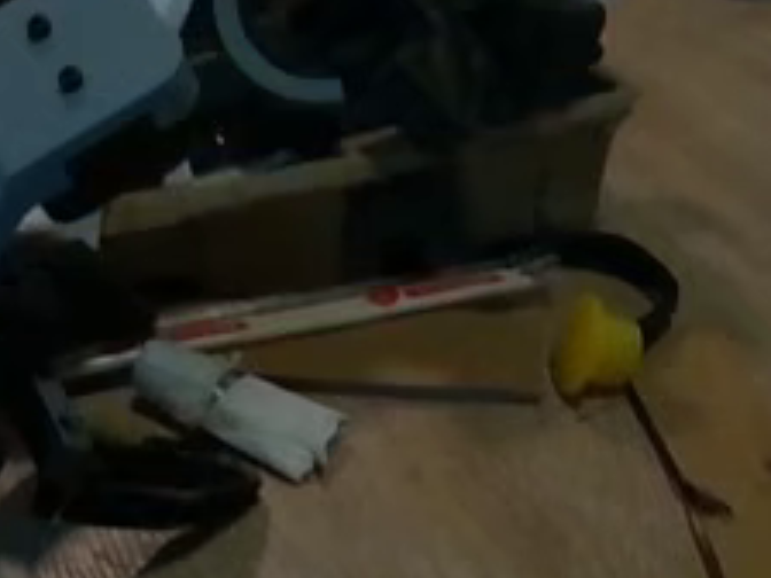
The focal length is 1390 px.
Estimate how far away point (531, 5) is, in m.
0.42
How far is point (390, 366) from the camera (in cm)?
43.4
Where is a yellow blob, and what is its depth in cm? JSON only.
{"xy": [586, 335], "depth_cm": 42.1}
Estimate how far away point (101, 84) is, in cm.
27.7
